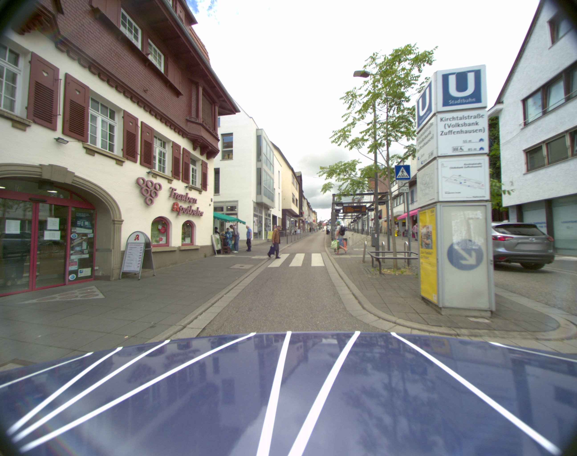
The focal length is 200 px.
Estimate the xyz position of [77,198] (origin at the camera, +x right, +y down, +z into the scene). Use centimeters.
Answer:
(-577, -85, 551)

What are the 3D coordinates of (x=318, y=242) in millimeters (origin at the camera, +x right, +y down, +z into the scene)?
(2771, 1117, 19201)

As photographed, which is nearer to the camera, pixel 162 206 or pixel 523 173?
pixel 162 206

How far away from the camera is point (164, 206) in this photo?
7.97 m

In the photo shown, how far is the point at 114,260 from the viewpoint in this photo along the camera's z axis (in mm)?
6043

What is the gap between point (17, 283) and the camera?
5.45m

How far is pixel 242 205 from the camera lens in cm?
1734

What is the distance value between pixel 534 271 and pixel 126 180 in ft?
44.2

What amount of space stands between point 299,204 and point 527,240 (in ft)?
117

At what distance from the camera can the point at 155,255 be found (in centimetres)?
740

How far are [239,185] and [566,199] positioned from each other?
18682 millimetres

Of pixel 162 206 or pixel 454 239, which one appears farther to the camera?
pixel 162 206

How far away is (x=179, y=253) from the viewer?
342 inches

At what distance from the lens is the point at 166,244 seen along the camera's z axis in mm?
8212

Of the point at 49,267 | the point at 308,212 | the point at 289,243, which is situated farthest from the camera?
the point at 308,212

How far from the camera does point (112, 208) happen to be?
597 centimetres

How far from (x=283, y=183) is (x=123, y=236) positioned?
1081 inches

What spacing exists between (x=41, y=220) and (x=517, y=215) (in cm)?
2168

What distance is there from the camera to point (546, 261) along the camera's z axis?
582cm

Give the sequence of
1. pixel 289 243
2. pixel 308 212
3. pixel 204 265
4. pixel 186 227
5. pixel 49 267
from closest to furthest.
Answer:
pixel 49 267, pixel 204 265, pixel 186 227, pixel 289 243, pixel 308 212

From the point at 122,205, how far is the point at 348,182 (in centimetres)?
717

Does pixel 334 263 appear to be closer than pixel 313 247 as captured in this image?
Yes

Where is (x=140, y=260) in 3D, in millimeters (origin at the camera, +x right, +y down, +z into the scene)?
(-4392, 877, 5949)
